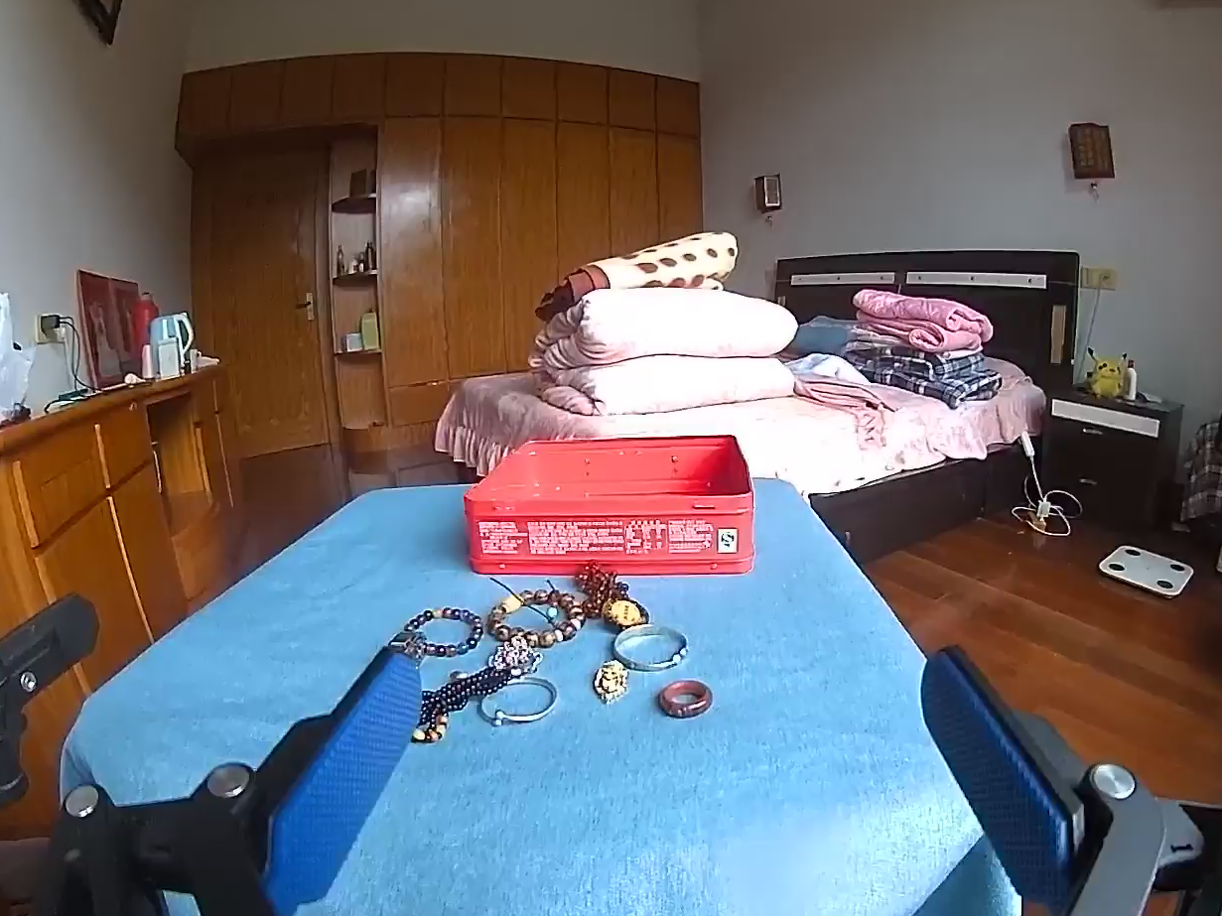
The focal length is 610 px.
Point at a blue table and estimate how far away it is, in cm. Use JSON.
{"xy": [572, 878], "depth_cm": 21.7}
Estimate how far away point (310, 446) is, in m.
3.649
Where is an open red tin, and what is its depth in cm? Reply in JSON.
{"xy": [611, 521], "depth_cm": 50.0}
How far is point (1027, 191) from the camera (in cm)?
217.7
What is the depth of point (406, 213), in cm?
320.2
